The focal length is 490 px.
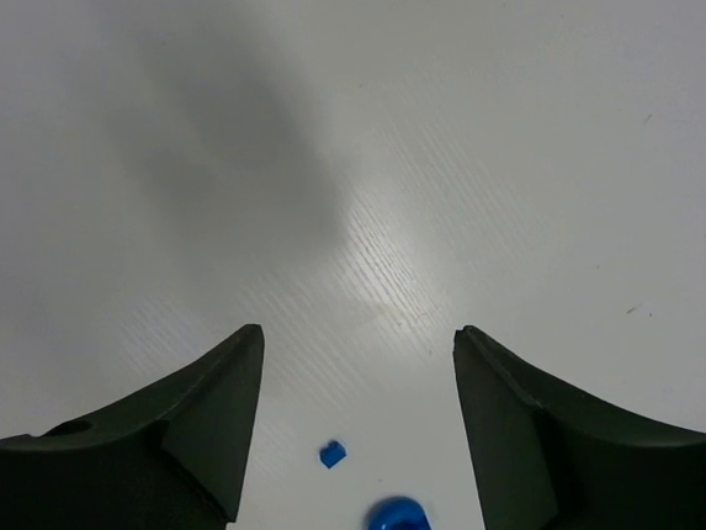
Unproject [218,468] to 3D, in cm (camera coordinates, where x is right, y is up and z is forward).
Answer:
(-2.8, -4.3, 10.3)

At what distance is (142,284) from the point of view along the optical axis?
292mm

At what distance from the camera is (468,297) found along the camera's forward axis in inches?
12.77

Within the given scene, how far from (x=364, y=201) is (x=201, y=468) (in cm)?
22.4

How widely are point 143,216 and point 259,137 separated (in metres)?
0.081

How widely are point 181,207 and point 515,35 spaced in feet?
0.737

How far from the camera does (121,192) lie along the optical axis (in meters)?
0.278

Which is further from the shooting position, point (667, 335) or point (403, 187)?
point (667, 335)

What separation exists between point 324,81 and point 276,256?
4.22 inches

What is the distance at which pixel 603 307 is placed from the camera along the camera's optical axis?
1.120 ft

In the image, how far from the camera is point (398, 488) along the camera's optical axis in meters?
0.353

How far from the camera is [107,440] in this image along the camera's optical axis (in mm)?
65

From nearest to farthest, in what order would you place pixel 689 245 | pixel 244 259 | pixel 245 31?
pixel 245 31 < pixel 244 259 < pixel 689 245

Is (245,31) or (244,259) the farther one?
(244,259)

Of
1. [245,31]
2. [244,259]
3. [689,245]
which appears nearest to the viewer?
[245,31]

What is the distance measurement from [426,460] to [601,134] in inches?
10.05

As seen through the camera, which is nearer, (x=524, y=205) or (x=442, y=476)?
(x=524, y=205)

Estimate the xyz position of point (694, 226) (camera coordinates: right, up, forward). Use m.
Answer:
(0.244, 0.028, 0.336)

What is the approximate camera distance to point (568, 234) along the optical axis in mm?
324

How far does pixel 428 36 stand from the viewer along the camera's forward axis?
28.1 cm

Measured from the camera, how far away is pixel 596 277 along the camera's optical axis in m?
0.335

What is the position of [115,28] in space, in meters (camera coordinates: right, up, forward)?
(-0.126, 0.126, 0.258)

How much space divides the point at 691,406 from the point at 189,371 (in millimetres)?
416
